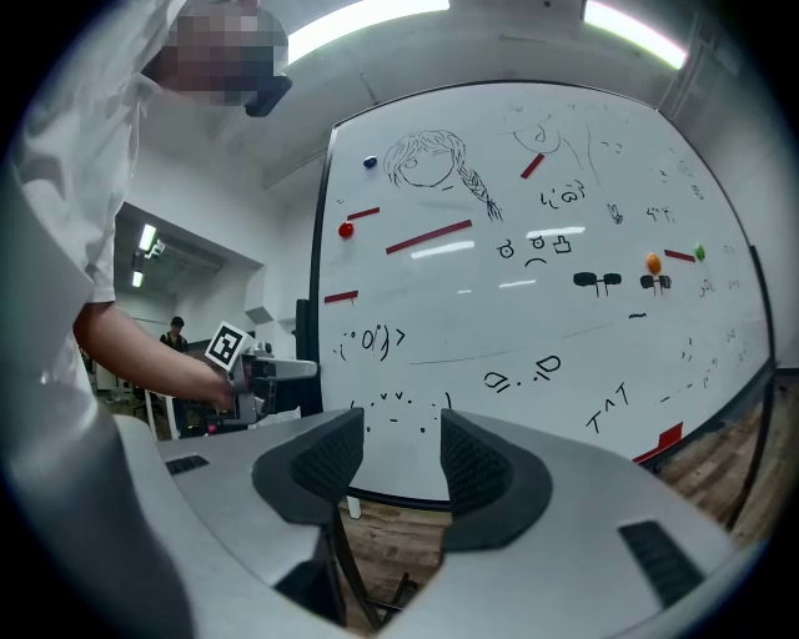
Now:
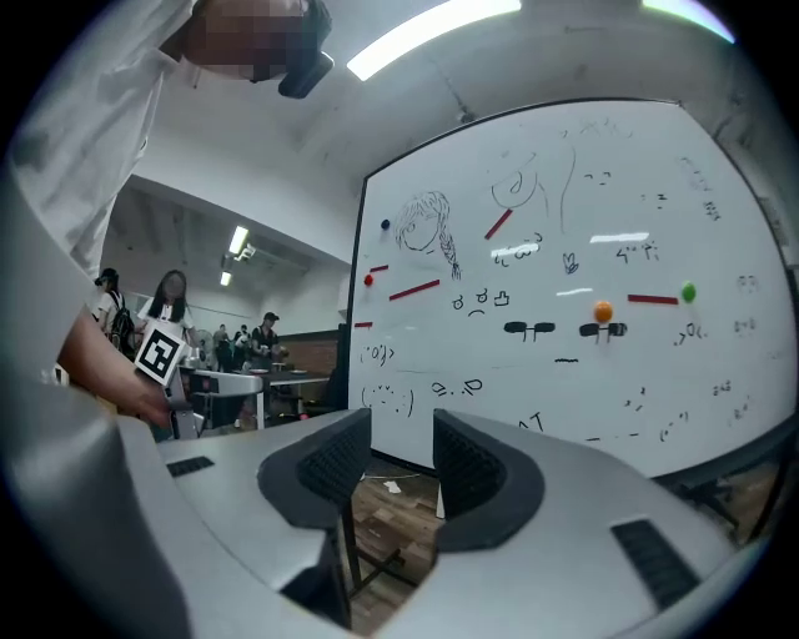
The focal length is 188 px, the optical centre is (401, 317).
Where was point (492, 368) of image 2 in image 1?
[569, 336]
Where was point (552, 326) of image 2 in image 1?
[619, 277]
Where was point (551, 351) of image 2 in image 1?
[623, 306]
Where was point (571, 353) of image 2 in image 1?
[639, 307]
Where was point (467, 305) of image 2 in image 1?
[520, 252]
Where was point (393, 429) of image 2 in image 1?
[412, 466]
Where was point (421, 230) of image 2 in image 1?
[428, 165]
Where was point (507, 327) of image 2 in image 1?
[577, 279]
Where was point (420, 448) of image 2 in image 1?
hidden
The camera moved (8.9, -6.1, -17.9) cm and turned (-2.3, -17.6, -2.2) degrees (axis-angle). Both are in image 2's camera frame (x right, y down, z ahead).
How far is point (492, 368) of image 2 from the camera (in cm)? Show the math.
Match in image 1: (569, 336)
Lens distortion: too large to triangulate
Depth by eye ≈ 29.0 cm
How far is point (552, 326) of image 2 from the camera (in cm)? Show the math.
Match in image 1: (619, 277)
Lens distortion: too large to triangulate
Depth by eye ≈ 24.4 cm
